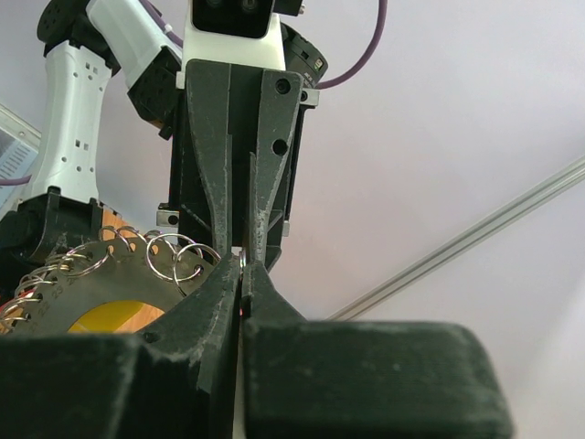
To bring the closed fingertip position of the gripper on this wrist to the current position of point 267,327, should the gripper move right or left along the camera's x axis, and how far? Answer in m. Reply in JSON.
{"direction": "right", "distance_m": 0.017}

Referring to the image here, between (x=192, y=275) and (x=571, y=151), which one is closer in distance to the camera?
(x=192, y=275)

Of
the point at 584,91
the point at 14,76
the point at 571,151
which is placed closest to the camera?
the point at 14,76

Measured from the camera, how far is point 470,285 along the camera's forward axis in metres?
0.92

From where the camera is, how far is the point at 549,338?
775 mm

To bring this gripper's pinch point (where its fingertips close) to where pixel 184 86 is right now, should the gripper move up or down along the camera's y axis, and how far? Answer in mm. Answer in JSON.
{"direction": "up", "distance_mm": 86}

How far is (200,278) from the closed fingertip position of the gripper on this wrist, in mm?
18

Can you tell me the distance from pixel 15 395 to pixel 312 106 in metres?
0.21

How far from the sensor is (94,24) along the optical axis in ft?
1.38

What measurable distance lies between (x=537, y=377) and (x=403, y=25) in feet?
2.19

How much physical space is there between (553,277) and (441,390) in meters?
0.95

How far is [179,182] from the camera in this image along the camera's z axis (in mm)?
217

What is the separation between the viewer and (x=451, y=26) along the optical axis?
2.219 feet

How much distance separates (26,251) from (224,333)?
15.17 inches

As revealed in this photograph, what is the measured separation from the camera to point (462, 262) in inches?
38.09

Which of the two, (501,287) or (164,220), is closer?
(164,220)

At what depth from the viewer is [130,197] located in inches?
29.70

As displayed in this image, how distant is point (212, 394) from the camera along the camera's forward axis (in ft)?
0.22

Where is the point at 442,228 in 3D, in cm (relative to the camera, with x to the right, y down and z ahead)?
(35.1, 2.0, 95.7)

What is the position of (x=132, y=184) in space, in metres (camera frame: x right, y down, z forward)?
(-0.313, -0.069, 0.739)

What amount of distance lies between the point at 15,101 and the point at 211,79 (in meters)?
0.60

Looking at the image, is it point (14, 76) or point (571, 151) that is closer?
point (14, 76)

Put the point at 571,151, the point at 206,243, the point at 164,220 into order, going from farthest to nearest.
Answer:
the point at 571,151
the point at 164,220
the point at 206,243

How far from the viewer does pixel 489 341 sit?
32.79 inches

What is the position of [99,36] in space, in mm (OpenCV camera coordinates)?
(-227, -215, 437)

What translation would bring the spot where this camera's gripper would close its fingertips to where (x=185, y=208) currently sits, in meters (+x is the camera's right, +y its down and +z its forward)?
(-0.039, -0.023, 0.058)

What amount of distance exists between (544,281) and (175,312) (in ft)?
3.04
